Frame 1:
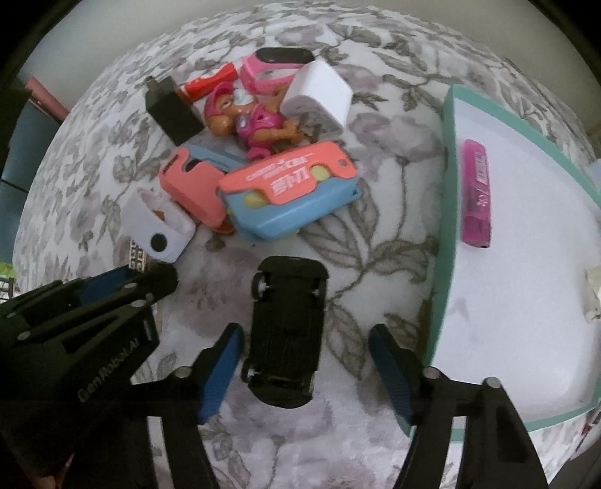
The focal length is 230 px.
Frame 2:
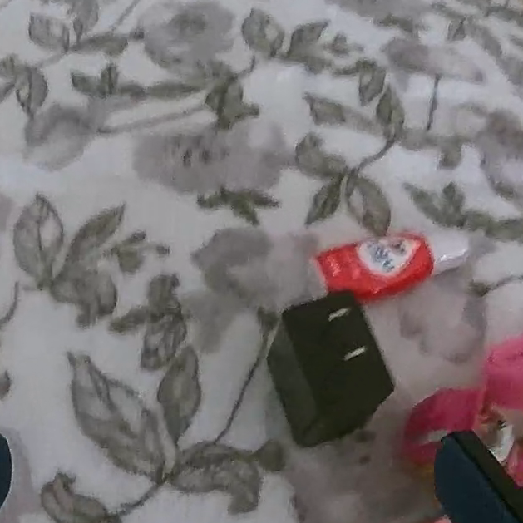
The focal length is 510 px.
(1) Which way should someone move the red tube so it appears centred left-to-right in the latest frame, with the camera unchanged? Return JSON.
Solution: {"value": "left"}
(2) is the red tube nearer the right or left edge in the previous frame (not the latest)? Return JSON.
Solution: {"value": "left"}
